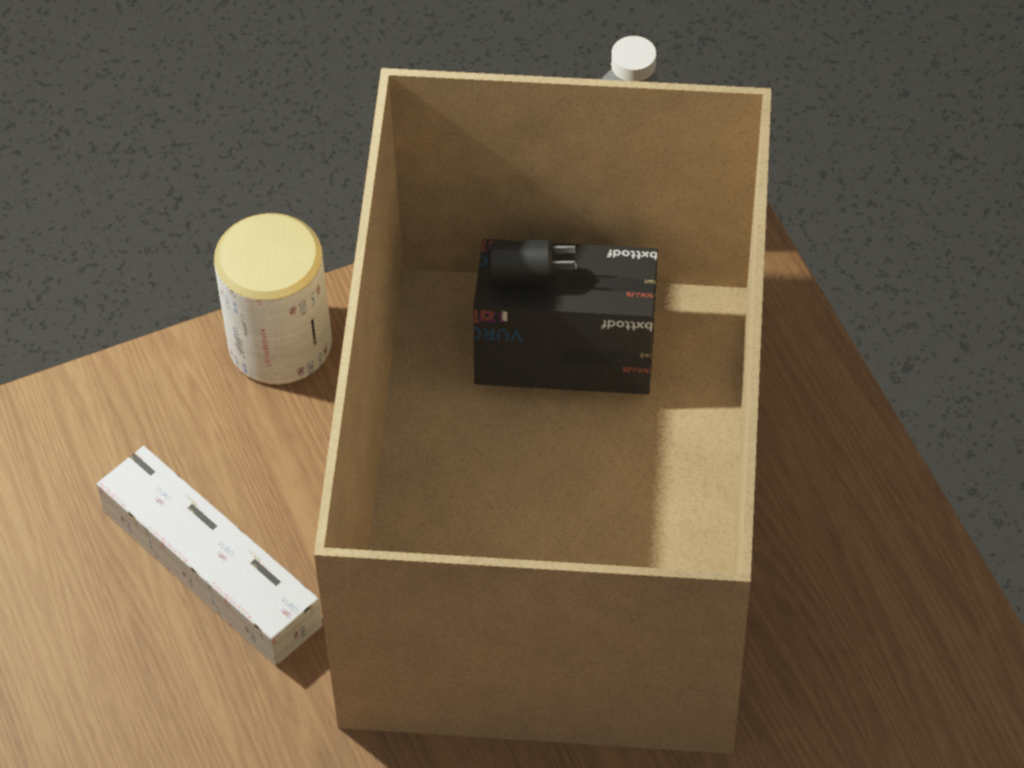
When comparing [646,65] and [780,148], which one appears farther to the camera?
[780,148]

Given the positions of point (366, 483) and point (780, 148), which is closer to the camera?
point (366, 483)

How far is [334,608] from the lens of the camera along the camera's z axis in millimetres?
1828

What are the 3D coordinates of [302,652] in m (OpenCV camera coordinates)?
(-0.140, 0.179, 1.990)

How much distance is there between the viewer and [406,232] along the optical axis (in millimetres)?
2129

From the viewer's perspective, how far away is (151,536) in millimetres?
2008

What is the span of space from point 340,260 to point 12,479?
1007 millimetres

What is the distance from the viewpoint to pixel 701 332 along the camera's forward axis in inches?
83.83

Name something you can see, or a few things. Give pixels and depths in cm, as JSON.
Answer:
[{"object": "can", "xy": [273, 298], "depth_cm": 202.5}]

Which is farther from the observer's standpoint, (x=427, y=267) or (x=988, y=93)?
(x=988, y=93)

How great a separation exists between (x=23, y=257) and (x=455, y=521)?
3.720 feet

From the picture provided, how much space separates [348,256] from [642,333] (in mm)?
1042

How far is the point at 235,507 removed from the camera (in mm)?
2056

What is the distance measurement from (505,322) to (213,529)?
24.5cm

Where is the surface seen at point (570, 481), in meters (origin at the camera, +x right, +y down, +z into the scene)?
(0.040, 0.067, 2.060)

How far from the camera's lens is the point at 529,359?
206.8cm

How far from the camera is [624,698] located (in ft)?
6.209

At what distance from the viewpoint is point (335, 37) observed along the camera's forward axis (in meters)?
3.215
